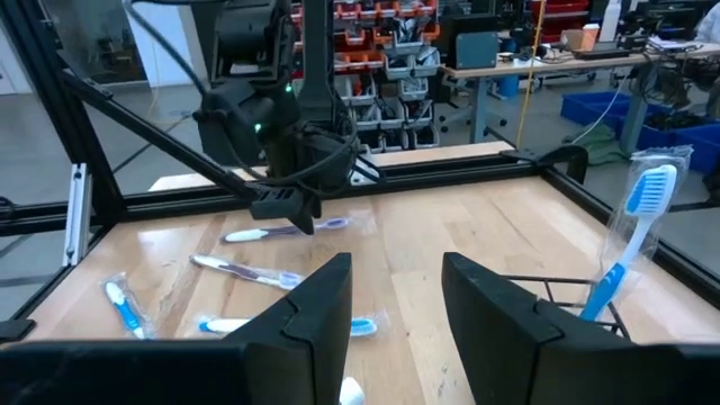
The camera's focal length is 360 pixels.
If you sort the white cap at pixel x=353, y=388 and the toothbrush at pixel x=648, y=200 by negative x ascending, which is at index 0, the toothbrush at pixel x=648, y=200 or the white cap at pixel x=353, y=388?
The toothbrush.

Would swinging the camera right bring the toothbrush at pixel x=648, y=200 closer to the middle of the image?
Yes.

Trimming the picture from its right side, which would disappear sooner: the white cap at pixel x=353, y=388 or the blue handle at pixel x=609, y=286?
The blue handle.

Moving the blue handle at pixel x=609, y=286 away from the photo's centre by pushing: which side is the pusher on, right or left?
Left.

